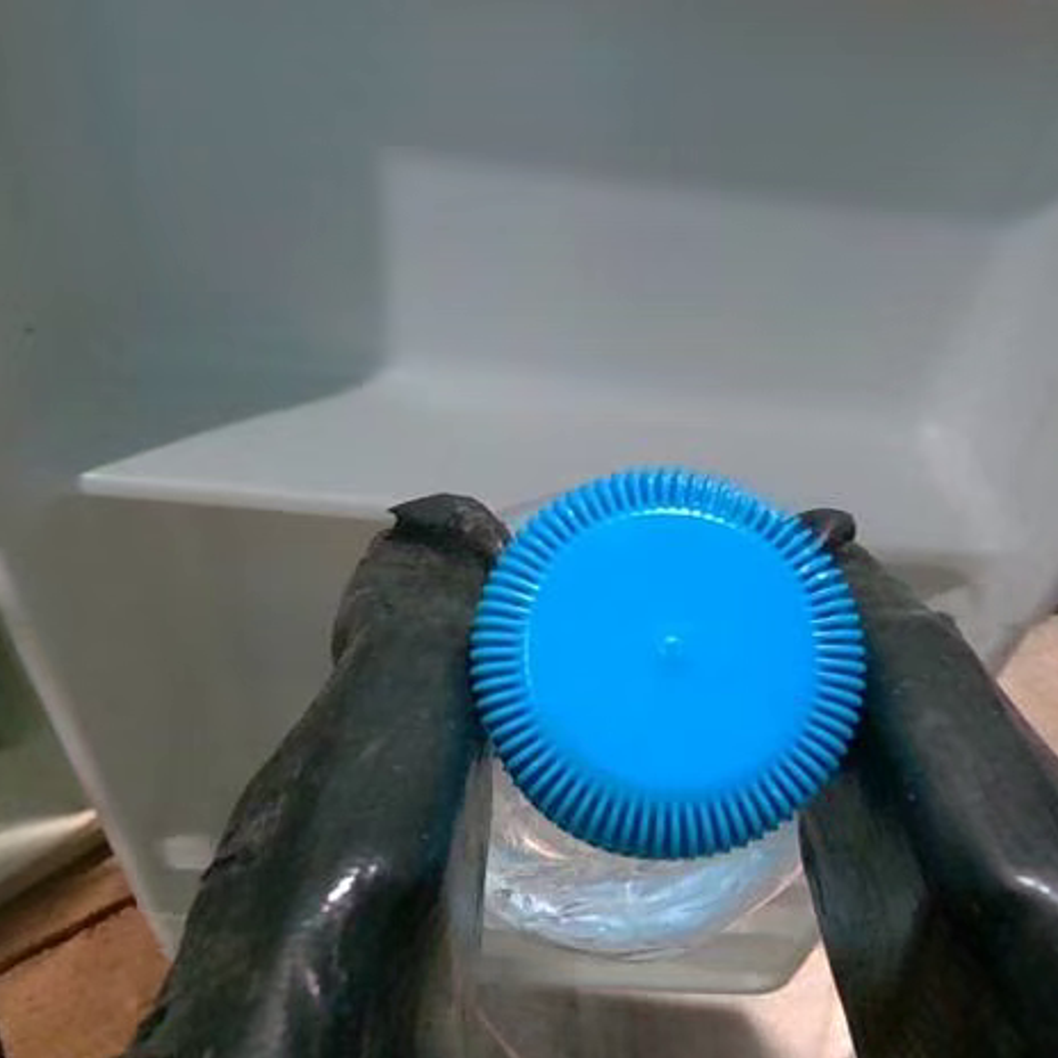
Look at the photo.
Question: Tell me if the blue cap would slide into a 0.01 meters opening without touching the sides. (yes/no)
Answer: no

